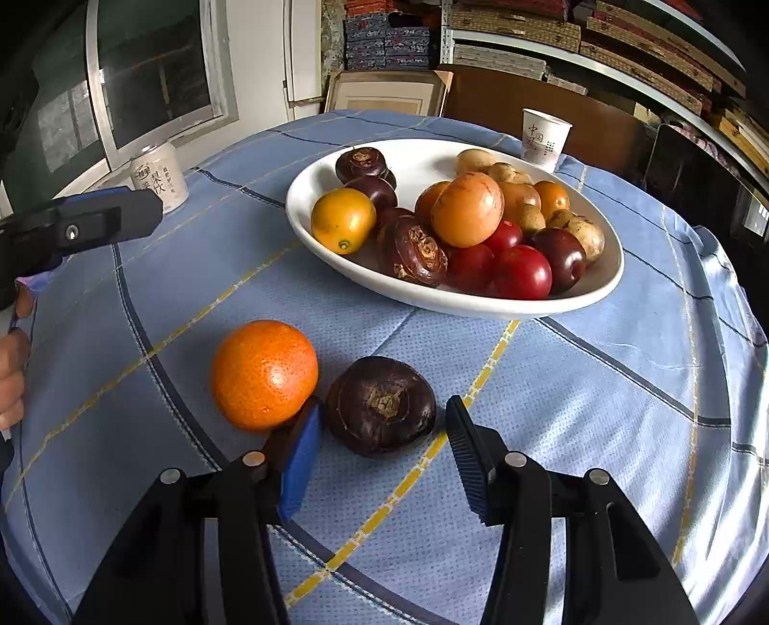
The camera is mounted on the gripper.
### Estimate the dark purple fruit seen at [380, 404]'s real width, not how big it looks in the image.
4.1 cm

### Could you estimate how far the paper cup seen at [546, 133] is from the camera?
28.9 cm

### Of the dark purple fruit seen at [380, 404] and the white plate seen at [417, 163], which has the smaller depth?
the dark purple fruit

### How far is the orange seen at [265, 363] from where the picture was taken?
9.6 cm

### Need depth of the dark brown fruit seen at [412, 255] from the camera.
13.9 cm

